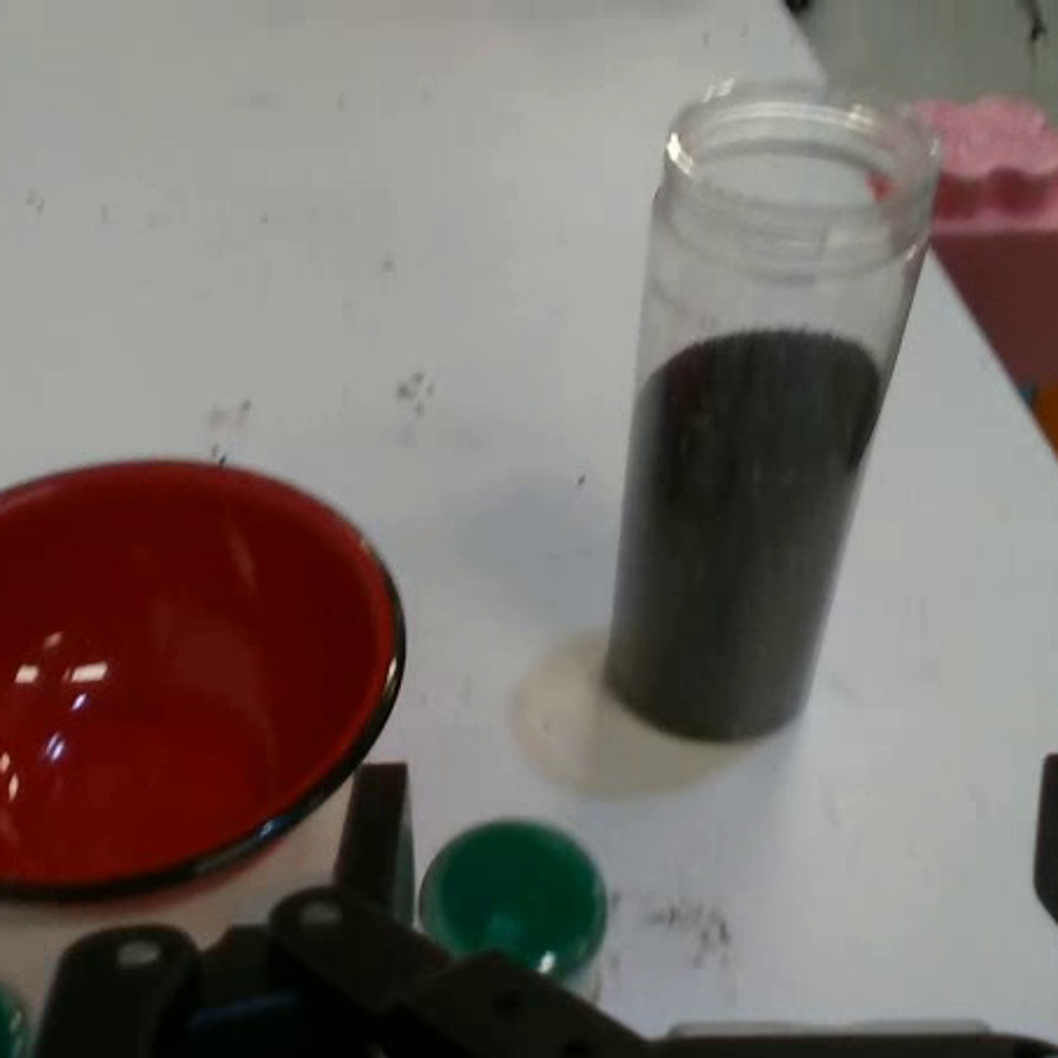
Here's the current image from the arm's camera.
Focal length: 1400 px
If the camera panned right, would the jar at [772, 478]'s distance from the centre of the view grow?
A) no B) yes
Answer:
A
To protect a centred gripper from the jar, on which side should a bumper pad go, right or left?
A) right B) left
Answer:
A
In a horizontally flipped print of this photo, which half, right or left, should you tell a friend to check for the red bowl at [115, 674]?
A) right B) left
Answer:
A
